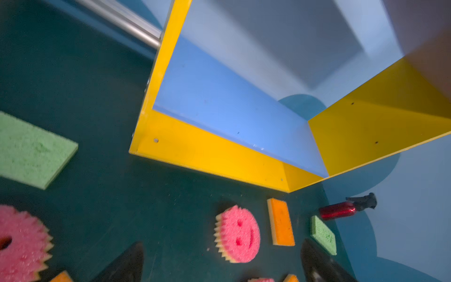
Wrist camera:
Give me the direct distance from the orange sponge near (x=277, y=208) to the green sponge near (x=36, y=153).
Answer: 0.501m.
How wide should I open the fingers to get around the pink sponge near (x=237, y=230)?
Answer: 0.103m.
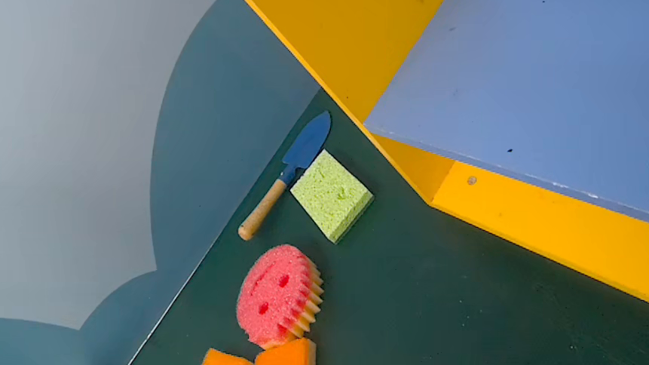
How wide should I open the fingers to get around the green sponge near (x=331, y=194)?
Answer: 0.070m.
